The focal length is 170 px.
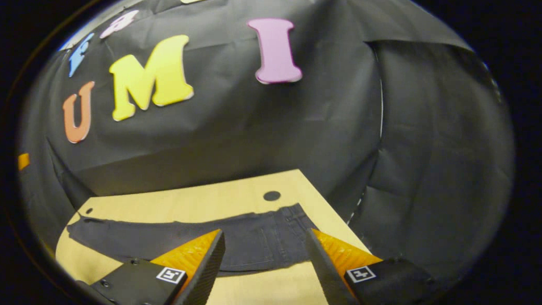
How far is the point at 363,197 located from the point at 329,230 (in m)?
0.575

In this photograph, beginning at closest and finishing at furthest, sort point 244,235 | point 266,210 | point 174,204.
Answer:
1. point 244,235
2. point 266,210
3. point 174,204

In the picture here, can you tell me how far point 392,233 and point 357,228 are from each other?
231 millimetres

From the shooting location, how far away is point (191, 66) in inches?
17.50

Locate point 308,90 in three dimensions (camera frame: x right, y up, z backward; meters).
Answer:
(0.139, 0.261, -0.565)

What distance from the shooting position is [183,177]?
1.893 ft

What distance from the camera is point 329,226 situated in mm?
327

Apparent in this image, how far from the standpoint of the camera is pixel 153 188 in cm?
56.3

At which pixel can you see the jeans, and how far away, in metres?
[239,241], 0.305 metres

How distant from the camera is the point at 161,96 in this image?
450 millimetres

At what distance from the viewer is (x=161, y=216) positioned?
0.396 m

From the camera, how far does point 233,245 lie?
294mm

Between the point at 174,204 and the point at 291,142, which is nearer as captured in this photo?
the point at 174,204

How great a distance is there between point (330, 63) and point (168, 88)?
23.86 inches

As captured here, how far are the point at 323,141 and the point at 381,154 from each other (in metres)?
0.316

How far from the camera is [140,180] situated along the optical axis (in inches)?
20.97

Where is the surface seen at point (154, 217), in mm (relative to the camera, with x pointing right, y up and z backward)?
(-366, -224, -390)
